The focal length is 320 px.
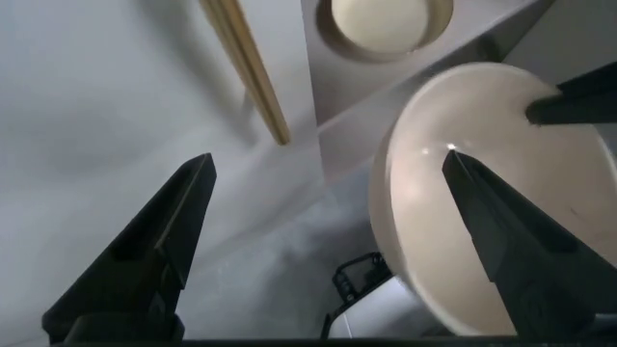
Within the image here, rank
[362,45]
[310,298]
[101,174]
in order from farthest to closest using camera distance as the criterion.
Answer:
[310,298] > [362,45] > [101,174]

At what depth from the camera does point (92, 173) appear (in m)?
0.179

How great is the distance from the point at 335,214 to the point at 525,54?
0.466 meters

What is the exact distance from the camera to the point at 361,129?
677 millimetres

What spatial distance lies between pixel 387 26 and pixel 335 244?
48.1 cm

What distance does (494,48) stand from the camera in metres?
0.539

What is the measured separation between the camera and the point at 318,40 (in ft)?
1.262

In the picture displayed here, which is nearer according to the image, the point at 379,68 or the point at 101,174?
the point at 101,174

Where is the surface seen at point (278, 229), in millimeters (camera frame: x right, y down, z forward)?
(-68, 122, 729)

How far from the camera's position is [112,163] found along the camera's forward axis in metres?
0.181

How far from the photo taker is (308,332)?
68.9 cm

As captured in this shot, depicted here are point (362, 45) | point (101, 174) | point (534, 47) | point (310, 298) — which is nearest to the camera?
point (101, 174)

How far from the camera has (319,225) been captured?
730mm

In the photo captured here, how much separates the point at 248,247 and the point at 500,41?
0.626 m

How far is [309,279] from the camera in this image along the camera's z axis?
0.709 m

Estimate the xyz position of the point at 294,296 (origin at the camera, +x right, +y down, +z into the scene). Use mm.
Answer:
(-29, 266, 702)

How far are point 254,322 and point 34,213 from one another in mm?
594

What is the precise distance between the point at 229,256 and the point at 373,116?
0.448 meters

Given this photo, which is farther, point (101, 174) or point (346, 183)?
point (346, 183)

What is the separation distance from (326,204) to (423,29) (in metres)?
0.446

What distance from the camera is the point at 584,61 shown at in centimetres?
44.9

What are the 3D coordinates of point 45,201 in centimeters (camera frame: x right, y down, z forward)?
(-14.9, 1.4, 17.9)
